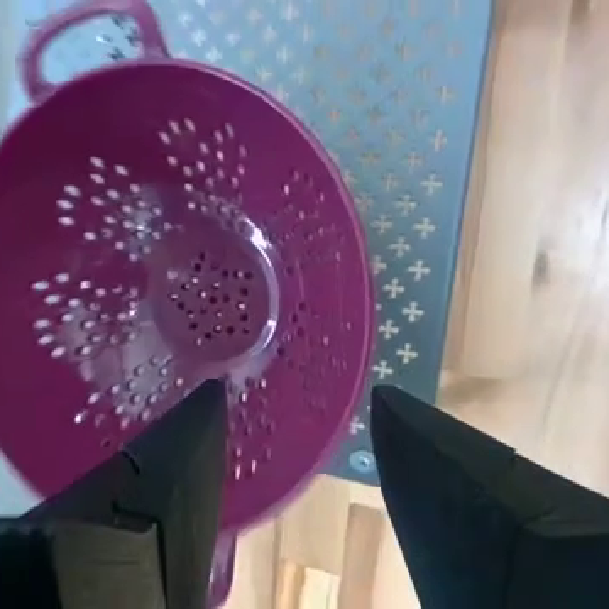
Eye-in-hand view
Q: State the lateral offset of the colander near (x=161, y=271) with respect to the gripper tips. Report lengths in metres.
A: left 0.049 m
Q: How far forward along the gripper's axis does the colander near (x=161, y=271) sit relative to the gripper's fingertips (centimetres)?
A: about 13.1 cm
